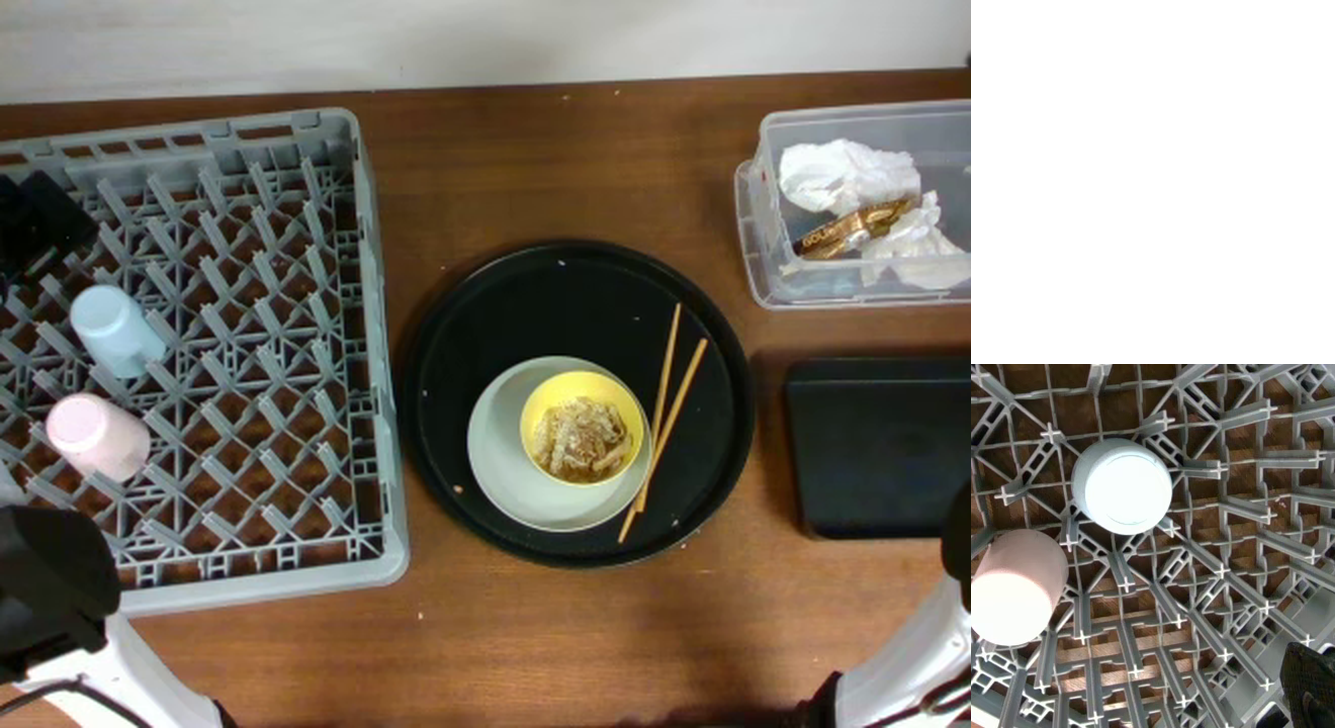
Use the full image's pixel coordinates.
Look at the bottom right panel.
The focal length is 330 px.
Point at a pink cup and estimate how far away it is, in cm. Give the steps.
Position in the image: (1013, 589)
Opposite edges: (978, 569), (1055, 607)
Apparent size = √((1055 − 978)² + (607 − 569)²) = 86 px
Real size ≈ 5.9 cm
Depth = focal length × real size ÷ apparent size = 330 × 5.9 ÷ 86 = 22.6 cm
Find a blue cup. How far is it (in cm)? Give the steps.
Position in the image: (1121, 485)
Opposite edges: (1101, 526), (1141, 445)
Apparent size = √((1141 − 1101)² + (526 − 445)²) = 90 px
Real size ≈ 5.7 cm
Depth = focal length × real size ÷ apparent size = 330 × 5.7 ÷ 90 = 20.9 cm
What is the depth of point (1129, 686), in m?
0.350
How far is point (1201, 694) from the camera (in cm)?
33.4
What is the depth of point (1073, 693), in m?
0.357
